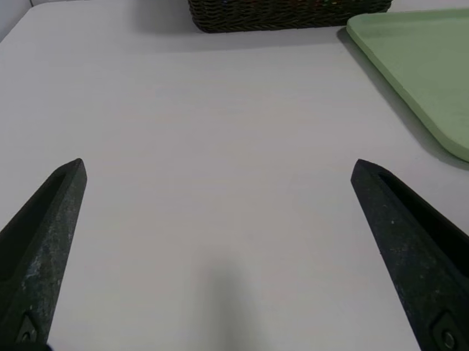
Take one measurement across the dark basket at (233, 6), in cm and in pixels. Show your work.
True size ≈ 23.4 cm
Opposite edges: (190, 7), (388, 7)
Apparent size = 388 - 190 = 198 px
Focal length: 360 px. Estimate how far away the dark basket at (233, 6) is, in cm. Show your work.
Depth = focal length * true size / apparent size = 360 * 23.4 / 198 = 42.5 cm
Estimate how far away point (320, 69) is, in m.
0.360
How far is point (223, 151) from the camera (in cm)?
27.8
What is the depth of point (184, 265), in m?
0.209
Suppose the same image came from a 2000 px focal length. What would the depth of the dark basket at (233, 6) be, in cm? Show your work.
Depth = focal length * true size / apparent size = 2000 * 23.4 / 198 = 236.4 cm
